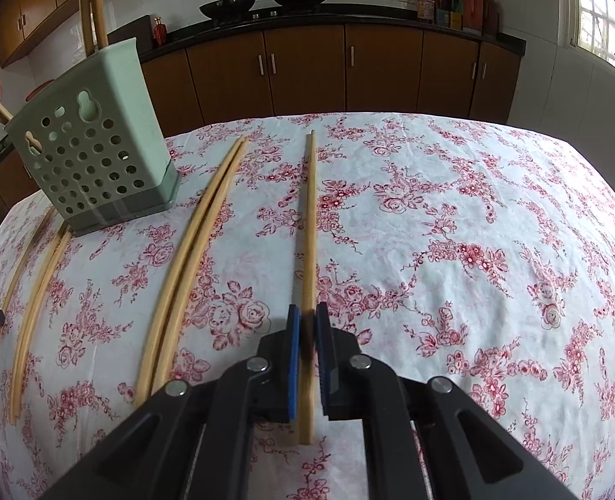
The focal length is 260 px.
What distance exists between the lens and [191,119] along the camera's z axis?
3.734 feet

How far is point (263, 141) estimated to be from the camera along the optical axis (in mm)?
250

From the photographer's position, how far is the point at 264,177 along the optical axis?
20.7 centimetres

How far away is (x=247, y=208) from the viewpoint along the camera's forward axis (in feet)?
0.60

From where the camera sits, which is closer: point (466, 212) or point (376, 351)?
point (376, 351)

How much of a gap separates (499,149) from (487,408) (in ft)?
0.96

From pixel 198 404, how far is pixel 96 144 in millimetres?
182

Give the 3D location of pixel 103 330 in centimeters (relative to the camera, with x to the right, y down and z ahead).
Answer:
(-12.8, 5.1, 12.3)

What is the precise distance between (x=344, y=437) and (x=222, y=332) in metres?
0.08

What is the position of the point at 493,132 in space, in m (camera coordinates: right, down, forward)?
(0.260, -0.164, 0.272)

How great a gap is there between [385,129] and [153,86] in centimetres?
128.3

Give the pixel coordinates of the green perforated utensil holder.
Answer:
(90, 149)

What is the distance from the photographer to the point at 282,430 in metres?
0.09

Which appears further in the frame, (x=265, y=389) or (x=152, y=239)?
(x=152, y=239)

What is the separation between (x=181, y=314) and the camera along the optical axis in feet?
0.42

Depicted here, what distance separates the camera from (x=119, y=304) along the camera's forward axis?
136 millimetres

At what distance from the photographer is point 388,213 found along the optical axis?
0.567 ft

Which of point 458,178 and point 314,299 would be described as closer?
point 314,299
